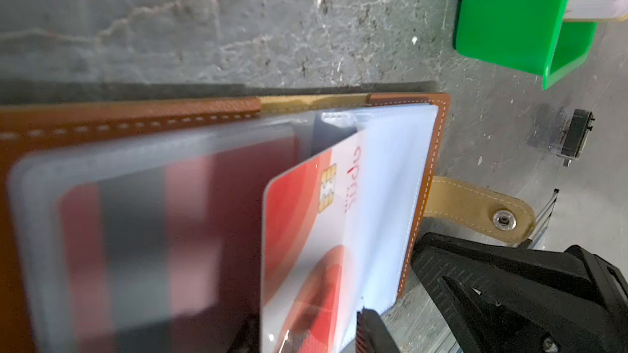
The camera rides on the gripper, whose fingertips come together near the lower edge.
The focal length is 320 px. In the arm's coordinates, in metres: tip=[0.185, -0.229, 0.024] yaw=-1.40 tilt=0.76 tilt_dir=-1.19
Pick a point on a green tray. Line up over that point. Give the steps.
Green tray: pixel (514, 32)
Going straight down, the gripper lands at: (299, 327)
Offset right in the image ≈ 0.098 m
Offset up in the image ≈ 0.080 m
Image right, in the arm's axes = (cos(yaw), sin(yaw)) = (cos(-1.40), sin(-1.40)) = (0.170, -0.985)
Image up, in the arm's axes = (-sin(yaw), cos(yaw)) = (0.985, 0.170)
Move = offset right × image right + offset up × image up = 0.098 × (0.170, -0.985) + 0.080 × (0.985, 0.170) = (0.095, -0.083) m
Goal = tip + move = (0.185, -0.229) + (0.095, -0.083) = (0.280, -0.312) m
Distance to move = √(0.095² + (-0.083)²) = 0.126 m
Lined up to begin with (within 0.02 m)? 0.126 ≥ 0.02, so no
